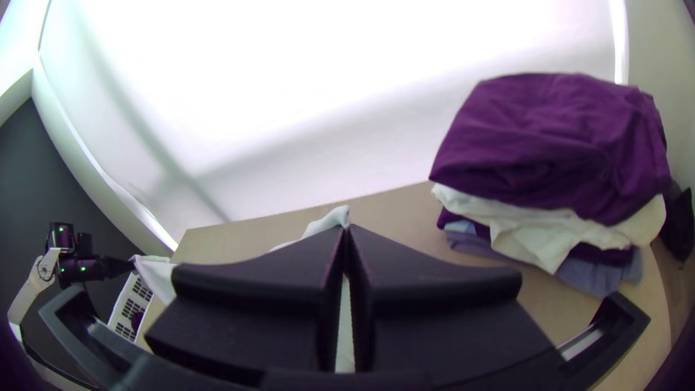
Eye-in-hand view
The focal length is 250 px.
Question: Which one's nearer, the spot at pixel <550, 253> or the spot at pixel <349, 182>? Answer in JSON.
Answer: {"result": "spot at pixel <550, 253>"}

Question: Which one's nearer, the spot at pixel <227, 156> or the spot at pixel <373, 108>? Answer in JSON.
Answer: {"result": "spot at pixel <373, 108>"}

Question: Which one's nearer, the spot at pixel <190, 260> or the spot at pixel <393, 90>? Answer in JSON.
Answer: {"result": "spot at pixel <393, 90>"}

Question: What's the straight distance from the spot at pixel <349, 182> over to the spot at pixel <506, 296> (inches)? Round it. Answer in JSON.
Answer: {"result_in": 23}

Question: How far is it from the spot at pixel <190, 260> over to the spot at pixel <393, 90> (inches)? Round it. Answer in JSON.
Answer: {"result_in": 29}

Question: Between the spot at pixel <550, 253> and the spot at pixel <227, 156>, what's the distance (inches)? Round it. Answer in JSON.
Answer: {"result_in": 28}

